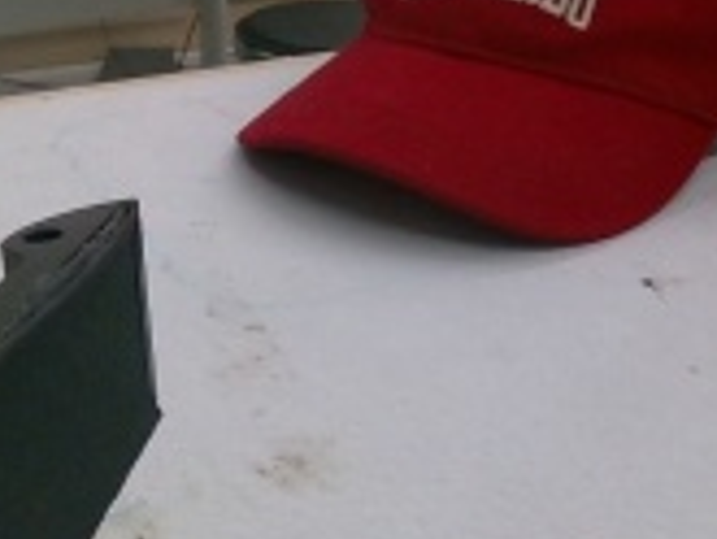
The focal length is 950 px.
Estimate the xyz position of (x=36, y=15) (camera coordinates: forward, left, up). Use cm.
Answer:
(187.5, 63.3, 50.4)

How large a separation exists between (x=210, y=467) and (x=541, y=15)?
0.671 feet

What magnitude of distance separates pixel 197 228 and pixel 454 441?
5.01 inches

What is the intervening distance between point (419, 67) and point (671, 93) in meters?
0.091

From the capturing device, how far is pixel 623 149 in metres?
0.314

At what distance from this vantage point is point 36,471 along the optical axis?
0.077m

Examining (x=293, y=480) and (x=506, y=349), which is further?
(x=506, y=349)

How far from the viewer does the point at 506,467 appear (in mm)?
204

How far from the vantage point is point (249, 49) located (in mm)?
1372

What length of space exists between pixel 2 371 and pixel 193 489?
0.435 feet

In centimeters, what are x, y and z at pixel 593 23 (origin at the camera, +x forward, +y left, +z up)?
(32.5, -8.3, 8.7)

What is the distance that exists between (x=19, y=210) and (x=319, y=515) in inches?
6.77

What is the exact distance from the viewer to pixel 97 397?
90 millimetres

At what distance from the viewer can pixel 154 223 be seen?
12.00 inches

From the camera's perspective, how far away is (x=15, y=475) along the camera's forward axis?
0.073 meters

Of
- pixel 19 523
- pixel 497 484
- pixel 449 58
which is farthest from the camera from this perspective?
pixel 449 58

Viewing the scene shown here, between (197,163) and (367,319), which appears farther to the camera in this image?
(197,163)

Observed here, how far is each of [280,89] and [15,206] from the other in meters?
0.149

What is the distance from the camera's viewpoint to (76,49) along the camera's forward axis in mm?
2533

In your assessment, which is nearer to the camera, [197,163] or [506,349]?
[506,349]

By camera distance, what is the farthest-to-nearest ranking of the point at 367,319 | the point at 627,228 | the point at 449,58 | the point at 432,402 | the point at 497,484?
1. the point at 449,58
2. the point at 627,228
3. the point at 367,319
4. the point at 432,402
5. the point at 497,484

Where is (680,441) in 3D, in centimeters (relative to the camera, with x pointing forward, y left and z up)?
(21.1, -7.3, -3.9)

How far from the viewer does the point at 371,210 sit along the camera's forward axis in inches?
12.42
